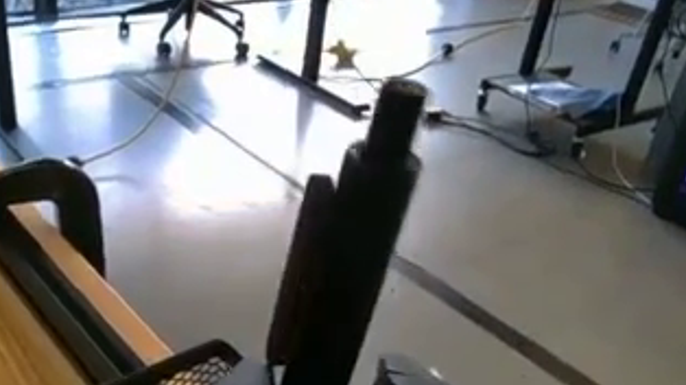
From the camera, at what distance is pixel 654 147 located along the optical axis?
284.7 centimetres

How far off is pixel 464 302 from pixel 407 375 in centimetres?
191.9

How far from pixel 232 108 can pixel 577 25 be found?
2.660 m

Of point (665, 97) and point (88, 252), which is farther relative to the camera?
point (665, 97)

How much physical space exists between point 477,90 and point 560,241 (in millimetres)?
1381

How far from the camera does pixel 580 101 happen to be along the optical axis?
319.9cm

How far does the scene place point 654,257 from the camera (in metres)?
2.367

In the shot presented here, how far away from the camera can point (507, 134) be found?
3.155 m

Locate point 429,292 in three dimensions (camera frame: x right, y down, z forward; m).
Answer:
(0.234, 0.278, 1.997)

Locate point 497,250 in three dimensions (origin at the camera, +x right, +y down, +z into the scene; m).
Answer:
(0.468, 0.183, 2.259)

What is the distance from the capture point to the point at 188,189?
226.1 cm

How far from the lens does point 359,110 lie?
310.5cm

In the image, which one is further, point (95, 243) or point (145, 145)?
point (145, 145)

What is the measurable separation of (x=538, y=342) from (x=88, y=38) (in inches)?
103.96

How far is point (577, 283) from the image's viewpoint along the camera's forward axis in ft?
7.080

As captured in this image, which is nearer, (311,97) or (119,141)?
(119,141)

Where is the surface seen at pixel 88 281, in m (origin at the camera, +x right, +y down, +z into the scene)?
(-0.134, 0.046, 0.360)

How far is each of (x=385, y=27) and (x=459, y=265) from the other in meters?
2.511

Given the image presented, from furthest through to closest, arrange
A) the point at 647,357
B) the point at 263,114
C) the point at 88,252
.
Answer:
the point at 263,114
the point at 647,357
the point at 88,252

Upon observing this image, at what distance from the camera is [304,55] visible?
3372 millimetres

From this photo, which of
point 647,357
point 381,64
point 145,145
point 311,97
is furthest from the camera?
point 381,64

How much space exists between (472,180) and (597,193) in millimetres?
459

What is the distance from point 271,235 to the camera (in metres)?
2.089
